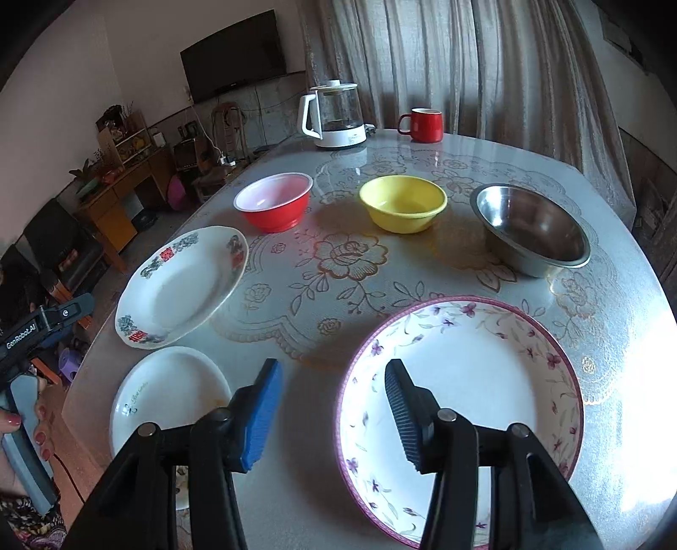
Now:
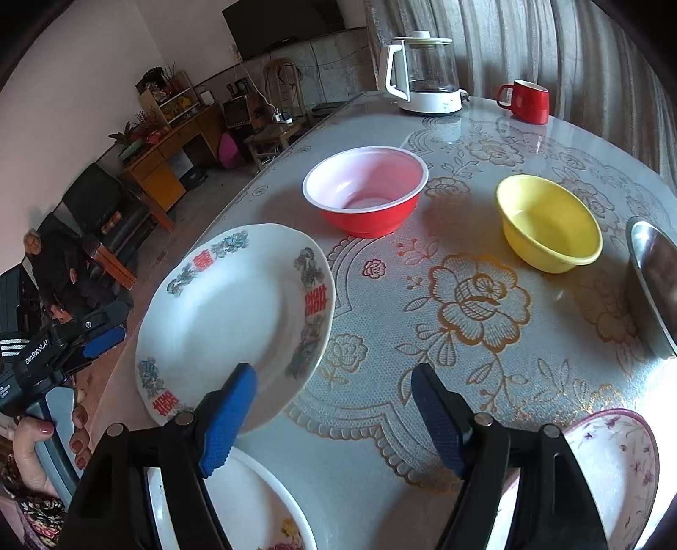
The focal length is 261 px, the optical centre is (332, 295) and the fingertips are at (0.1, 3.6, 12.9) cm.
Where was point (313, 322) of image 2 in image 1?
[234, 271]
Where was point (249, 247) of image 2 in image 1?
[198, 242]
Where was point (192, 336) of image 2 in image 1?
[157, 301]
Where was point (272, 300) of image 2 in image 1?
[212, 272]
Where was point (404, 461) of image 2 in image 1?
[296, 349]
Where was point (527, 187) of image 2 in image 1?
[390, 182]
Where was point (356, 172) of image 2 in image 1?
[271, 191]
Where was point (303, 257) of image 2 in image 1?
[232, 241]
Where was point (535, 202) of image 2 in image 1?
[394, 191]
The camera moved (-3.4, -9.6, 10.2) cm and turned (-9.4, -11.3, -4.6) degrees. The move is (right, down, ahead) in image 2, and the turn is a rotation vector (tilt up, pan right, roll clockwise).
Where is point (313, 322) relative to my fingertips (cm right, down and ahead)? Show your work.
In image 1: (234, 271)
Lens distortion: small
With the camera's turn undone = (234, 271) rotated by (9.4, 11.3, 4.6) degrees = (291, 223)
Shift in y = 223 - 322 = -99 px
Pixels from centre = 223 - 295 = -72 px
Depth = (focal length × move down - pixels from centre × move ahead) / shift = (261 × (-9.6) - (-72) × 10.2) / (-99) = (-2505.6 - (-734.4)) / (-99) = -1771.2 / (-99) = 17.9 cm
Right of the camera = (x - centre x) × depth / focal length = (313 - 332) × 17.9 / 261 = -1.3 cm
Down from the camera = (y - centre y) × depth / focal length = (322 - 295) × 17.9 / 261 = 1.9 cm
From the fingertips = (right, down, depth) - fingertips = (-1.3, 1.9, 17.9) - (0.1, 3.6, 12.9) = (-1.4, -1.7, 5.0) cm
Would the fingertips close on that exact spot? no
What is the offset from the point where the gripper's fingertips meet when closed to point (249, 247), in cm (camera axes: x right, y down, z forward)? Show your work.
In image 1: (198, 242)
Lens distortion: too large to triangulate
Estimated depth ≈ 23.9 cm
Right of the camera ≈ -8.1 cm
Down from the camera ≈ -4.6 cm
From the fingertips = (right, down, depth) - fingertips = (-8.1, -4.6, 23.9) - (0.1, 3.6, 12.9) = (-8.2, -8.2, 11.0) cm
Would the fingertips close on that exact spot? no
